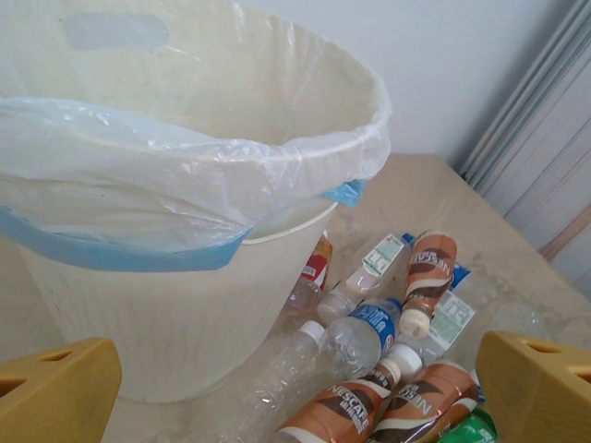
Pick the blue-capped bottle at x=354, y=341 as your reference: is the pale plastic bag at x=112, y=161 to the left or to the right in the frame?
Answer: left
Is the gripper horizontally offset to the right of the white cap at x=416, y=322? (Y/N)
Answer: N
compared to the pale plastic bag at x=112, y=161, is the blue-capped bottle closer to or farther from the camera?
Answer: farther
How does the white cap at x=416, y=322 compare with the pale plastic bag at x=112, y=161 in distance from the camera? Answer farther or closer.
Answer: farther
